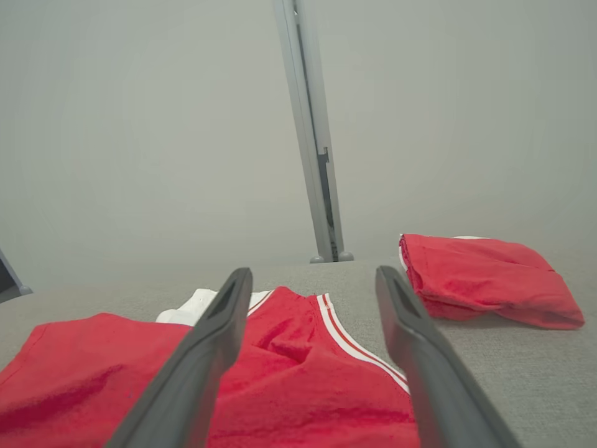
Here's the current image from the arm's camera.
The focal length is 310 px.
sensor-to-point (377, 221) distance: 29.6 inches
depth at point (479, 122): 24.7 inches
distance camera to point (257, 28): 24.5 inches
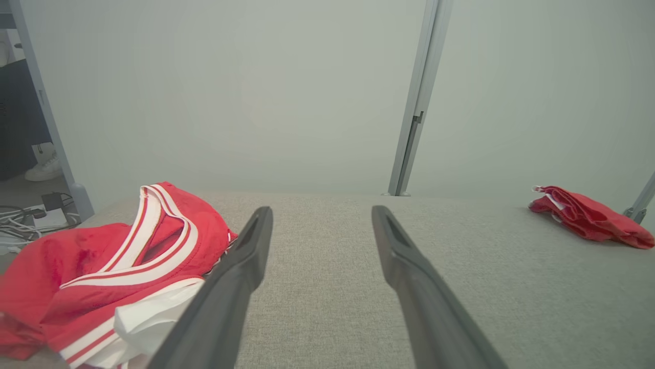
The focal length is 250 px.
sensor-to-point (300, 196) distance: 19.2 inches
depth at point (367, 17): 24.7 inches
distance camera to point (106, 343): 6.6 inches
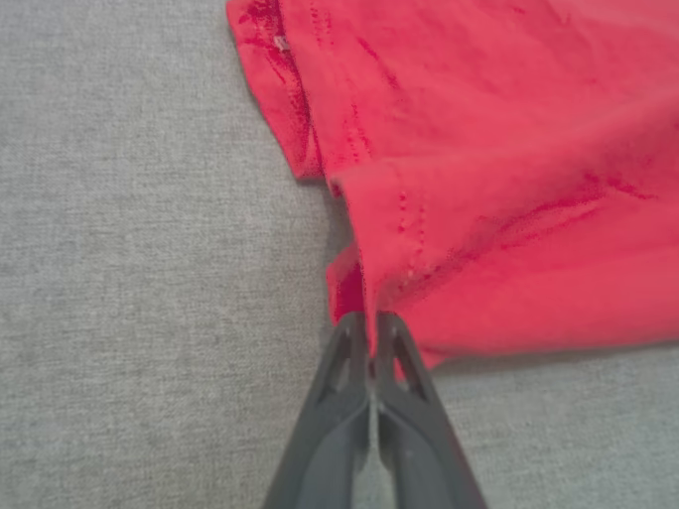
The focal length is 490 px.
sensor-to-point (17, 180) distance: 6.5 inches
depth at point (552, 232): 6.7 inches
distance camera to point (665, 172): 7.2 inches
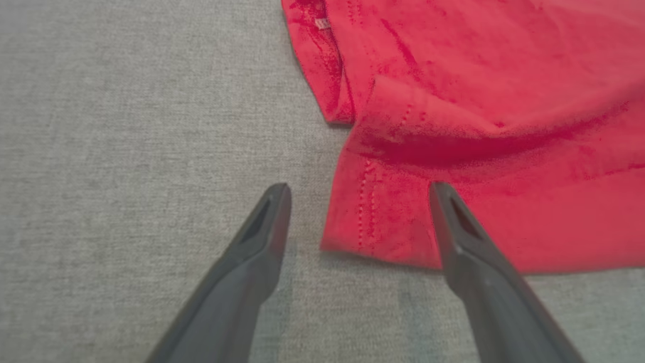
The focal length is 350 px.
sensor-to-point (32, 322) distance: 4.9 inches
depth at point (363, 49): 6.4 inches
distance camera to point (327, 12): 6.9 inches
